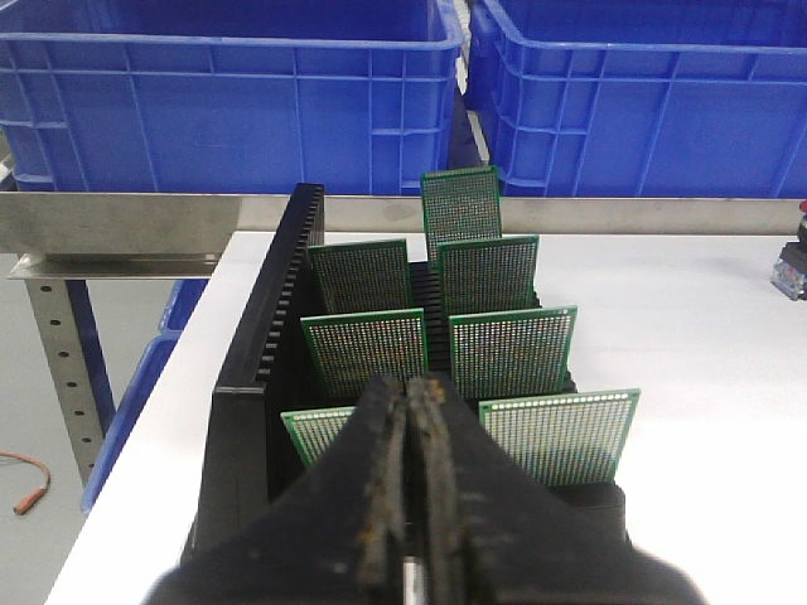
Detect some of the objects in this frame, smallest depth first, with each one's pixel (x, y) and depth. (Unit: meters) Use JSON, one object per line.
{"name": "black metal part", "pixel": [521, 545], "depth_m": 0.064}
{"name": "black metal part", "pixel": [336, 536], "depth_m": 0.065}
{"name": "green circuit board", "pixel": [312, 432], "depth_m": 0.249}
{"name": "green circuit board", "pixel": [568, 439], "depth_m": 0.255}
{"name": "green circuit board", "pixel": [502, 354], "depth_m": 0.314}
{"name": "green circuit board", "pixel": [347, 351], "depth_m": 0.317}
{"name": "green circuit board", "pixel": [477, 276], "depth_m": 0.387}
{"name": "green circuit board", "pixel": [362, 276], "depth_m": 0.393}
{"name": "green circuit board", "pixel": [460, 204], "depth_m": 0.477}
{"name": "blue plastic crate", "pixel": [217, 96], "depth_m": 0.541}
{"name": "blue plastic crate", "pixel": [571, 97], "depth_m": 0.554}
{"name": "blue plastic crate", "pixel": [154, 358], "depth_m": 0.933}

